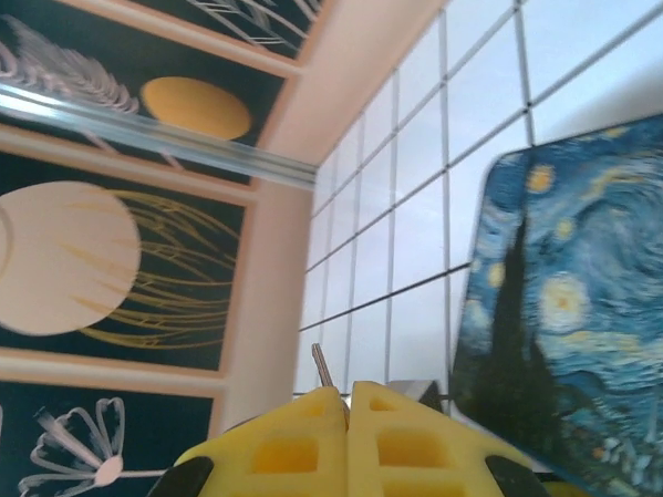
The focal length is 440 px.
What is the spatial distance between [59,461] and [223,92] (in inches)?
23.53

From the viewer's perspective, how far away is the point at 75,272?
2.302ft

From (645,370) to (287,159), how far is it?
2.557 ft

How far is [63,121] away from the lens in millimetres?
751

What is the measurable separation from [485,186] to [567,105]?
0.11m

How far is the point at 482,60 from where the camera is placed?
1.242 ft

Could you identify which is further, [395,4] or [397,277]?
[395,4]

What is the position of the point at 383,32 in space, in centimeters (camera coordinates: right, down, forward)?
(6.6, -27.2, 54.7)

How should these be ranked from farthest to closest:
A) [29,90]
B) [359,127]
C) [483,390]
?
[29,90] → [359,127] → [483,390]

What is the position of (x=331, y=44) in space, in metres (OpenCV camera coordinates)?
(0.000, -0.272, 0.581)

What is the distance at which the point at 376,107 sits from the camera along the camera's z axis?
59.2cm

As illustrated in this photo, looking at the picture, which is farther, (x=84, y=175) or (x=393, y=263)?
(x=84, y=175)

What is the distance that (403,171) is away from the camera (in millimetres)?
483

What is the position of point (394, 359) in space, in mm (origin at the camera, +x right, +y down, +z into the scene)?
(61, 107, 422)

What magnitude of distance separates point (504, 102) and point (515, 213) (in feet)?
0.59

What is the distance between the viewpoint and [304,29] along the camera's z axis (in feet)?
1.84

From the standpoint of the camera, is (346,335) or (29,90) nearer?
(346,335)

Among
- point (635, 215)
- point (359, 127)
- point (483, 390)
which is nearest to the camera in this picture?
point (635, 215)

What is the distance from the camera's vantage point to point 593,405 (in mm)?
145

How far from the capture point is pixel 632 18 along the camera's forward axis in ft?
0.81

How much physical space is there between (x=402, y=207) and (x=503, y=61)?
0.564 feet

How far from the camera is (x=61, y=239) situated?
70.8 cm

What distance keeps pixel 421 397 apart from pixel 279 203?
2.311ft
